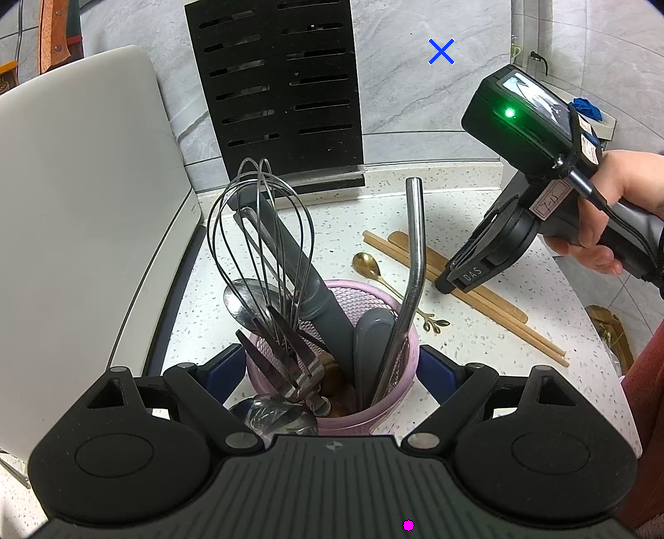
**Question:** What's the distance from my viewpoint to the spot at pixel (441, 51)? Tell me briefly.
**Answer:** That's 10.6 inches.

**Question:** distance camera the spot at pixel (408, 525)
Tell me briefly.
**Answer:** It's 1.4 inches away.

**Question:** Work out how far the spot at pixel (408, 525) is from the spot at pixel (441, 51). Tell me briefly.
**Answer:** approx 15.6 inches

